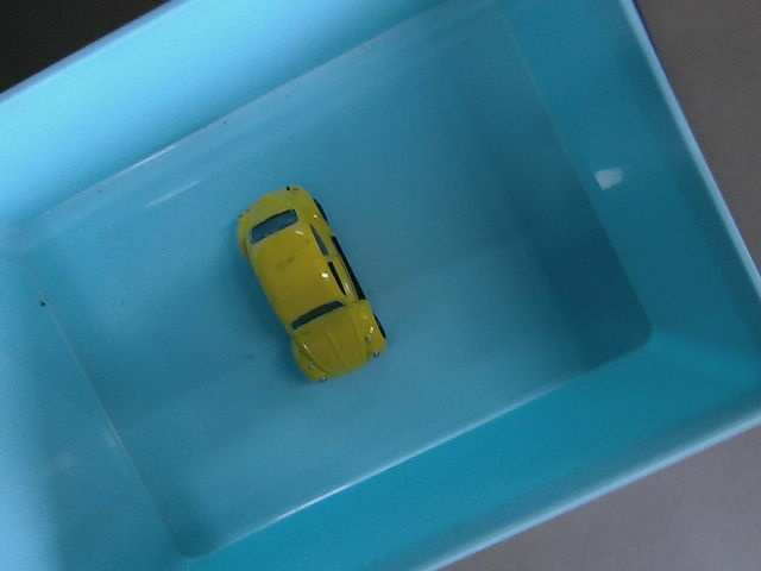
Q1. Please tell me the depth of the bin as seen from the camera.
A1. About 23.4 centimeters.

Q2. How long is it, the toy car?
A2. About 10.5 centimeters.

